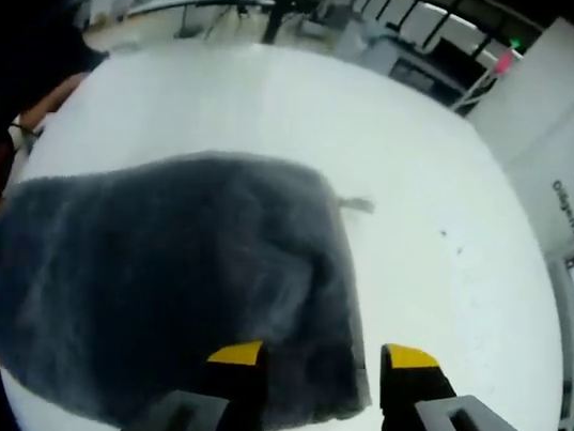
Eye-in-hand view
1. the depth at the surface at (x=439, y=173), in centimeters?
Estimated at 31.1 centimeters.
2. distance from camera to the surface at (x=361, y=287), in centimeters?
Maybe 17.6 centimeters.
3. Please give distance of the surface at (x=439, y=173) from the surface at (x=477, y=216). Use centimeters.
I get 10.4 centimeters.
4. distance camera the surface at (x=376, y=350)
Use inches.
It's 5.9 inches away.
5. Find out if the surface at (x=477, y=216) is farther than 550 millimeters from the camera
no
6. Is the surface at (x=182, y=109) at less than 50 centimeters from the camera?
yes
